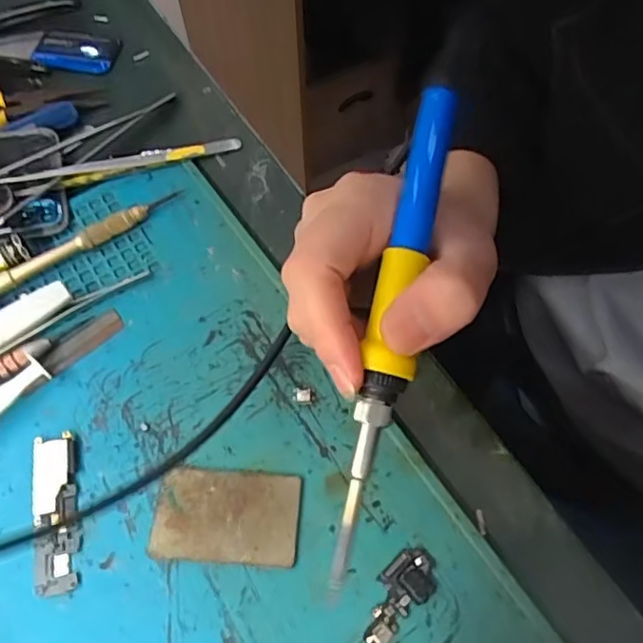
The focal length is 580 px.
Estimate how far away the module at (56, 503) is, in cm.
24.5
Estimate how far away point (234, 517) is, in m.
0.242
